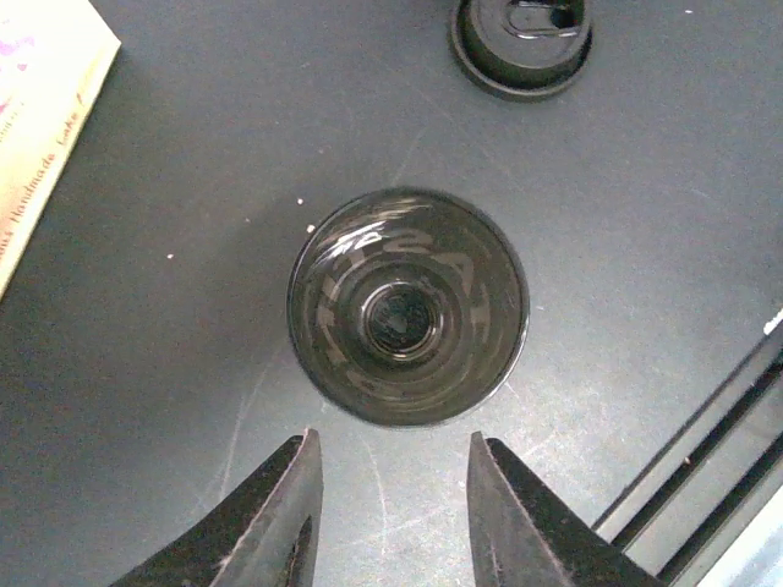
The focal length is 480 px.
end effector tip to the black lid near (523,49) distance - 26 cm
